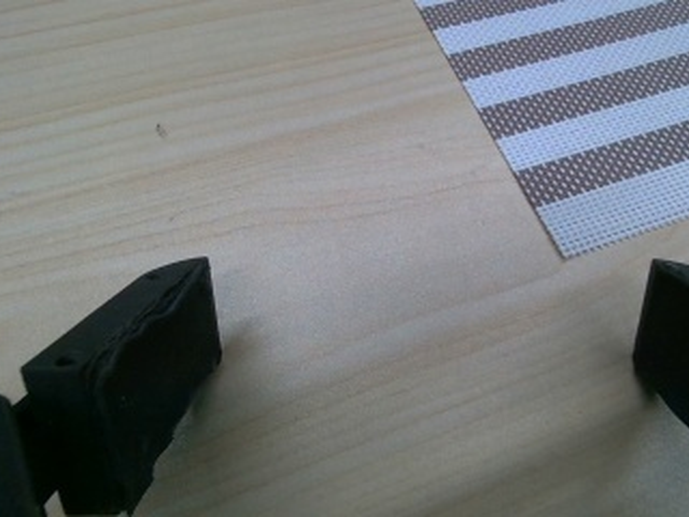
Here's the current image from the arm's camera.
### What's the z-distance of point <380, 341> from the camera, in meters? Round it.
It's about 0.10m away.

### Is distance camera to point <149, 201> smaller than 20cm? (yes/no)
yes

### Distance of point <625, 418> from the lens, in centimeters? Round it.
Roughly 9cm.

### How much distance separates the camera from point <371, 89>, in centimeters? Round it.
13cm from the camera.

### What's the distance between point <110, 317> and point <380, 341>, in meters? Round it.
0.05m

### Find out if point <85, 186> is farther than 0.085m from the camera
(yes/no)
yes

